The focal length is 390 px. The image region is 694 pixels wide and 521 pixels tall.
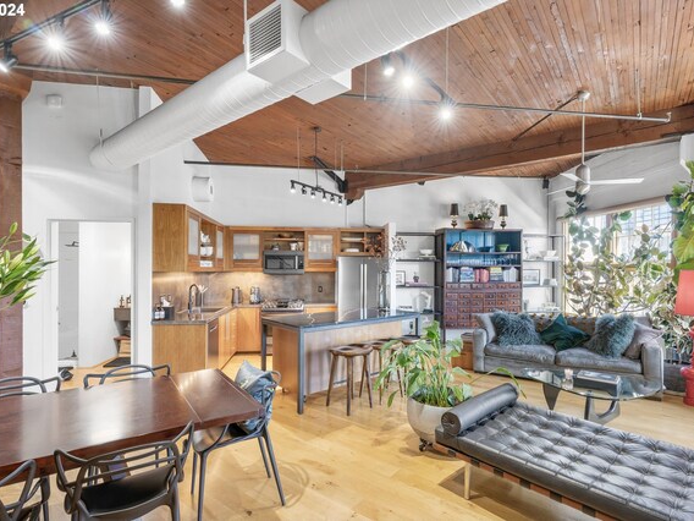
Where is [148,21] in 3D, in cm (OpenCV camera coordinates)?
(-173, -209, 344)

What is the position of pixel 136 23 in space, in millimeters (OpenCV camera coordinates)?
(-1855, -2086, 3477)

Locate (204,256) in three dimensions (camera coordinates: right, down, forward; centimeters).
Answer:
(-217, -7, 599)

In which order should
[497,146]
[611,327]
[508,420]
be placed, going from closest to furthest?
1. [508,420]
2. [611,327]
3. [497,146]

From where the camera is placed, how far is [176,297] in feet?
17.8

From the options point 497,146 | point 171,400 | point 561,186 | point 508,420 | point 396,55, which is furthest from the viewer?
point 561,186

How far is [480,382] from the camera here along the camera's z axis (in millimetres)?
5284

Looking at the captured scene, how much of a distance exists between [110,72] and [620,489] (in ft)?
17.3

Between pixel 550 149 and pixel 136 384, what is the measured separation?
5.59m

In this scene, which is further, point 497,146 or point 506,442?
point 497,146

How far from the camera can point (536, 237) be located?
326 inches

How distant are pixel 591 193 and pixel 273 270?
20.3 feet

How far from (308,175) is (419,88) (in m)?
4.03

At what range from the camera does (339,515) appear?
2488mm

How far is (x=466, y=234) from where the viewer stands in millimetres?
8017

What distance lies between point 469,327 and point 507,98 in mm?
4575

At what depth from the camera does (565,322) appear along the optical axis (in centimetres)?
554

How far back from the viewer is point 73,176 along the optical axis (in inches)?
186

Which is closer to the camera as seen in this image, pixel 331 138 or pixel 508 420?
pixel 508 420

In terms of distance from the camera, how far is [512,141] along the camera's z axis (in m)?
5.63

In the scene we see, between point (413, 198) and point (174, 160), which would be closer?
point (174, 160)

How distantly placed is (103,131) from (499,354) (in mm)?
5909

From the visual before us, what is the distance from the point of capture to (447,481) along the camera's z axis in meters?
2.84
